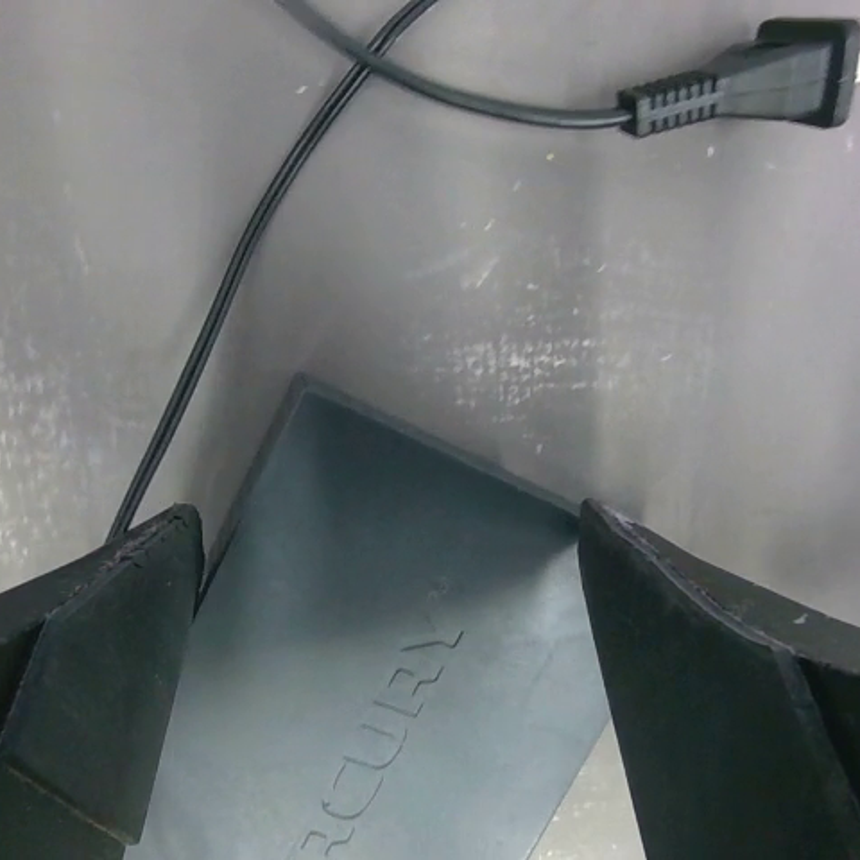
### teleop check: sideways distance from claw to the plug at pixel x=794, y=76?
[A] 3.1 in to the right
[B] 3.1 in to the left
A

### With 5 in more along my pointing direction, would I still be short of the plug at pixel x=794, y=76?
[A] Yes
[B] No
B

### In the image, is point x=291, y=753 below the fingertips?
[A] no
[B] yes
B

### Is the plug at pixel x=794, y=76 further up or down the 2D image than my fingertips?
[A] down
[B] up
B

